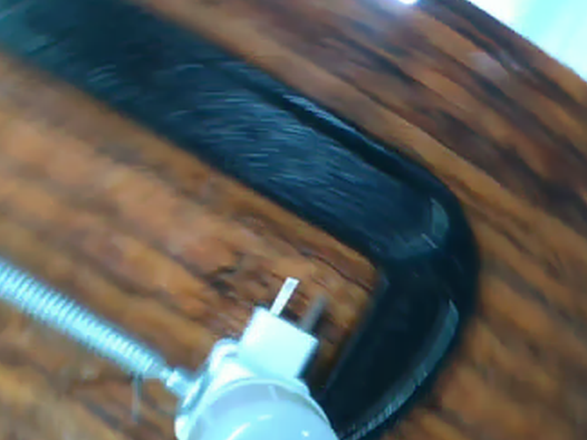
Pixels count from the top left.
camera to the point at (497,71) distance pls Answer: Approx. 353 millimeters.
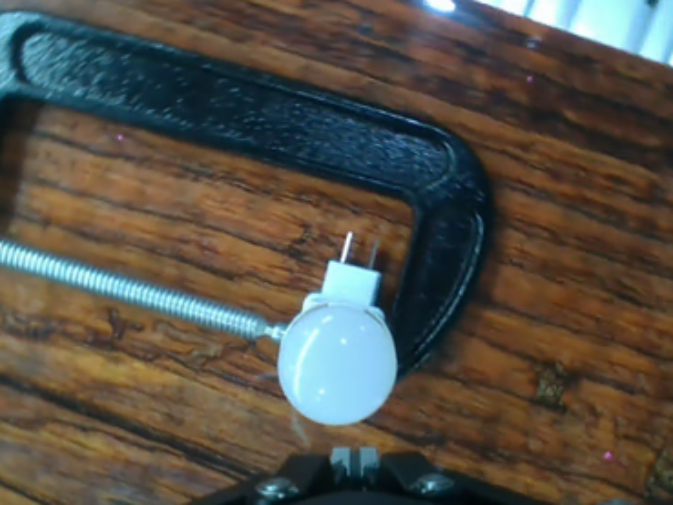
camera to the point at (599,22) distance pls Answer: Approx. 438 millimeters.
